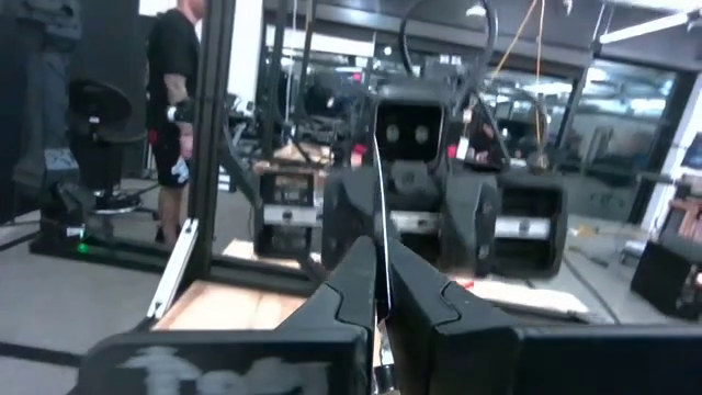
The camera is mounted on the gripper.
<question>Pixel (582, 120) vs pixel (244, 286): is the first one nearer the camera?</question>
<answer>no</answer>
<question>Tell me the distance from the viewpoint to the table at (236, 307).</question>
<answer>0.54 m</answer>
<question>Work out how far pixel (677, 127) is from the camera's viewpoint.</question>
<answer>4.22 m</answer>
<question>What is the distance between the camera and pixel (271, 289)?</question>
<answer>0.60 m</answer>
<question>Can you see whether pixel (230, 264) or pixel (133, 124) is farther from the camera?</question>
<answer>pixel (133, 124)</answer>
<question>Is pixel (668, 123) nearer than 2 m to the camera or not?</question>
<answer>no</answer>
